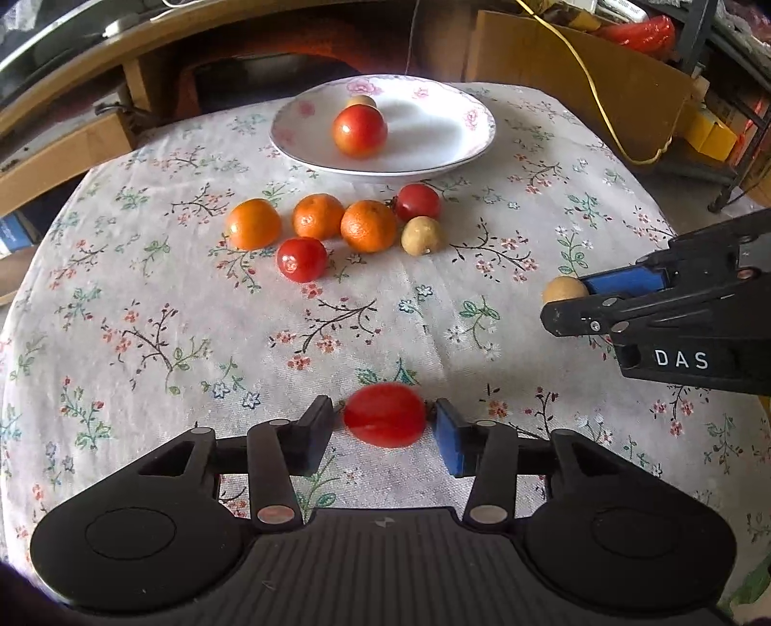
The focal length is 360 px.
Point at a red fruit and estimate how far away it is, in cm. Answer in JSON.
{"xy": [384, 413], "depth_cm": 13.6}
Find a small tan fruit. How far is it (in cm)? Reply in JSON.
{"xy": [421, 235], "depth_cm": 20.0}
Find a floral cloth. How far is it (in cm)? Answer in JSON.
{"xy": [143, 329], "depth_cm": 18.3}
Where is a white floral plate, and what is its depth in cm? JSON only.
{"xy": [440, 127], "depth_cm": 28.4}
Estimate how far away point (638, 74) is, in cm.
33.6
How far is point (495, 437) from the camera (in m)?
0.09
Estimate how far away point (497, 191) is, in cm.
25.0
